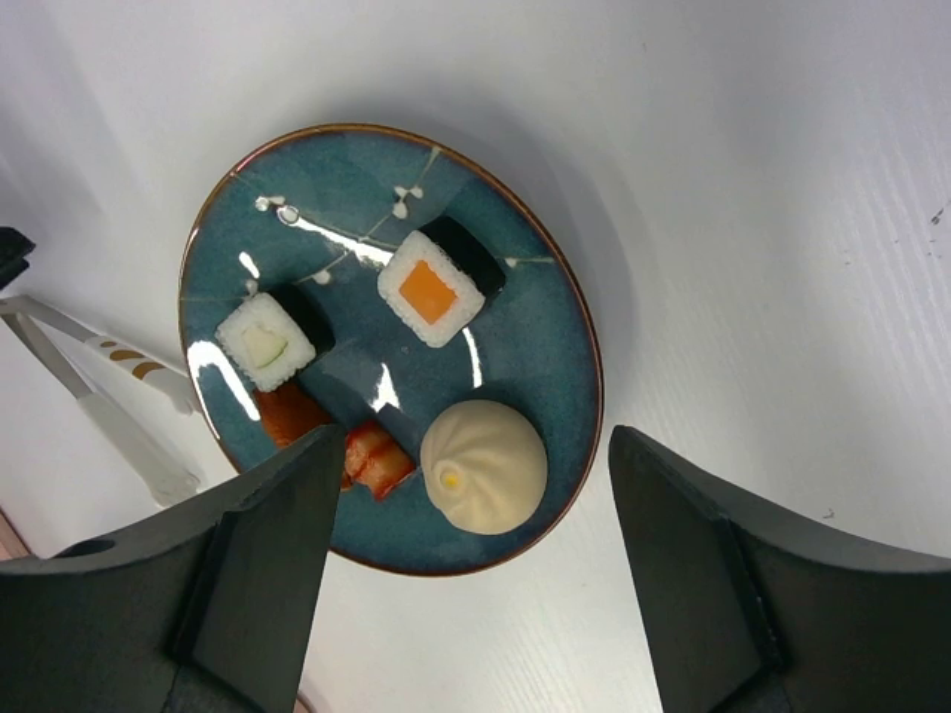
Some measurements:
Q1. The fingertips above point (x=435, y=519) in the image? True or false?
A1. True.

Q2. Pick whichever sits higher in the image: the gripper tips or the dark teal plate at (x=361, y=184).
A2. In the image, the dark teal plate at (x=361, y=184) appears higher than the gripper tips.

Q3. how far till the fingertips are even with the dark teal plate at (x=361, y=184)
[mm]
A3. 133 mm forward.

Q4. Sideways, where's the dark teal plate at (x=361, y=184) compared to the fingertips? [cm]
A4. About 4.8 cm to the left, I think.

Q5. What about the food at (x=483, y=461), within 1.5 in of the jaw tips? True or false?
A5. False

